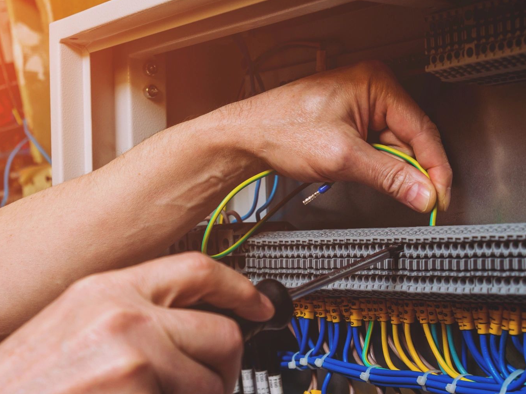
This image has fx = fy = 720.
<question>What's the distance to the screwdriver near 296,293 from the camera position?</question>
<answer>The depth is 360 mm.</answer>
